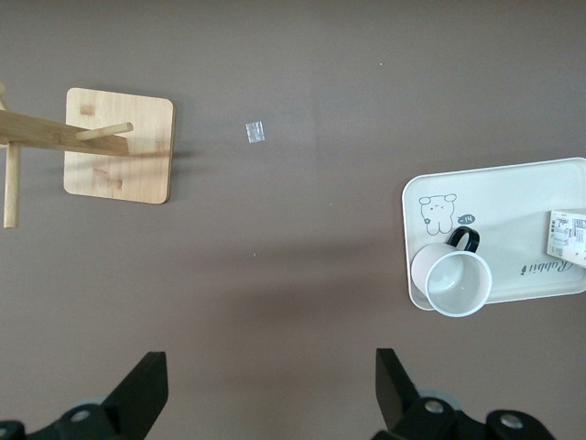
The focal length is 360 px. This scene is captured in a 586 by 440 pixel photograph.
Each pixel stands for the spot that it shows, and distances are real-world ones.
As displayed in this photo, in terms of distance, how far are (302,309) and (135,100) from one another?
41.6 cm

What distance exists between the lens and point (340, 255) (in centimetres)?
57.2

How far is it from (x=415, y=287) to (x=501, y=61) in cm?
37.2

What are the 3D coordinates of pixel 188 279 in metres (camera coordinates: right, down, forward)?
(-0.175, 0.089, 0.575)

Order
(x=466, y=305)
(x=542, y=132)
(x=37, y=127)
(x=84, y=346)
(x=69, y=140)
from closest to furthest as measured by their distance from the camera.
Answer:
(x=37, y=127) → (x=69, y=140) → (x=466, y=305) → (x=542, y=132) → (x=84, y=346)

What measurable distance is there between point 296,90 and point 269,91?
0.040m

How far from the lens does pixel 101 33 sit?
0.526 metres

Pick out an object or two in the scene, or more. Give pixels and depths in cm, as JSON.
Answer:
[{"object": "wooden rack", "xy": [120, 148], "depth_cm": 51.9}, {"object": "cup", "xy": [454, 282], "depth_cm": 58.0}, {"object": "milk", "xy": [569, 236], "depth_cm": 54.3}]

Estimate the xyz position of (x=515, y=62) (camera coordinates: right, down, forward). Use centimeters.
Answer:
(33.5, -24.5, 53.5)

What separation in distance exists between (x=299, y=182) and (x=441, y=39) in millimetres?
303

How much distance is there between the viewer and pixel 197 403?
603 millimetres

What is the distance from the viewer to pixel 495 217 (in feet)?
1.853

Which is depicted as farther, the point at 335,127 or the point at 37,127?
the point at 335,127

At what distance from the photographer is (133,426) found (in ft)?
0.391

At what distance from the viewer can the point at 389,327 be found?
1.931ft

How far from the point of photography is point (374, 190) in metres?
0.559

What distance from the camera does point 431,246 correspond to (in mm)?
559

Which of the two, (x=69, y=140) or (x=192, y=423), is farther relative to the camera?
(x=192, y=423)
